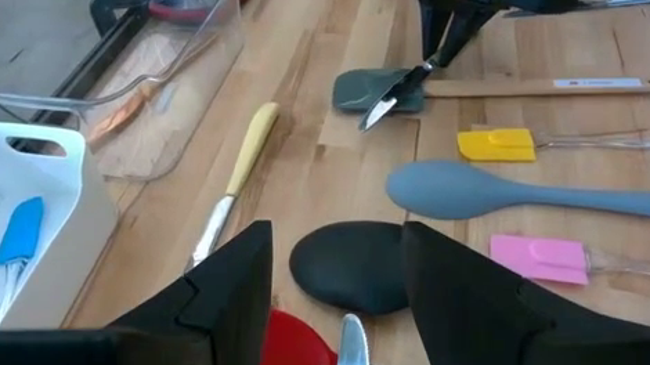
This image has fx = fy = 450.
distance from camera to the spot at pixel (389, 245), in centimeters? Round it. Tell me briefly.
From the lens, the spot at pixel (389, 245) is about 31 centimetres away.

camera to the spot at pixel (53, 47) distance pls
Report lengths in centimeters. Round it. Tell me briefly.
The spot at pixel (53, 47) sits 211 centimetres from the camera.

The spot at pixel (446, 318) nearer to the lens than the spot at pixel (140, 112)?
yes

